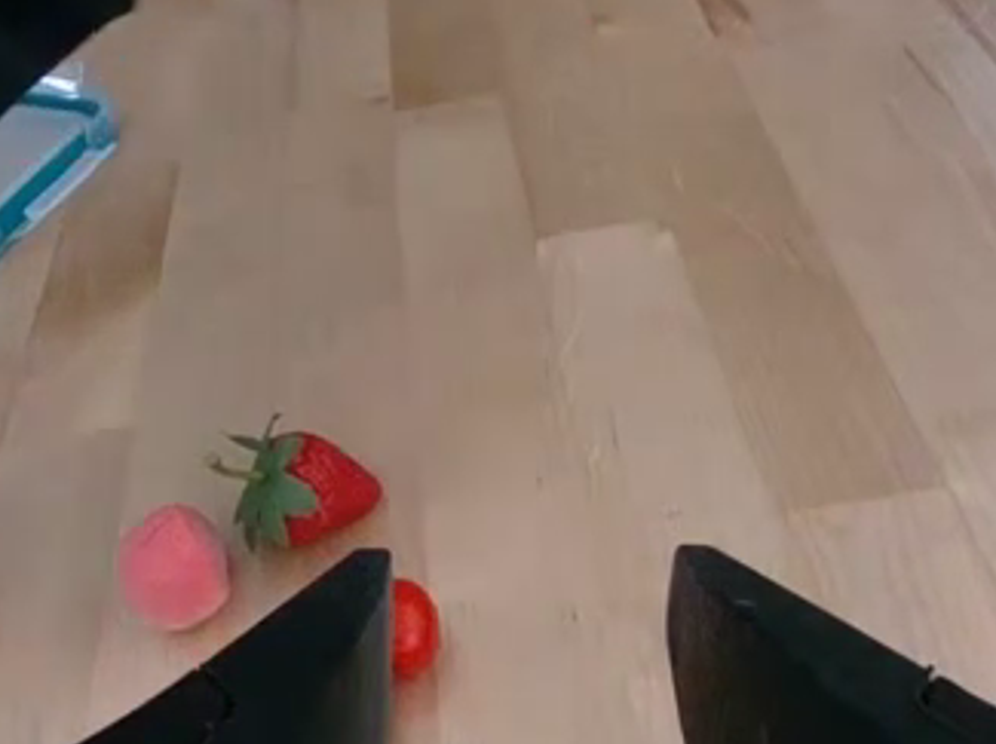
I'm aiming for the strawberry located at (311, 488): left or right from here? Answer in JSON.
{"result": "left"}

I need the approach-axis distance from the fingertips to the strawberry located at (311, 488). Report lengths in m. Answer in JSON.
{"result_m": 0.147}

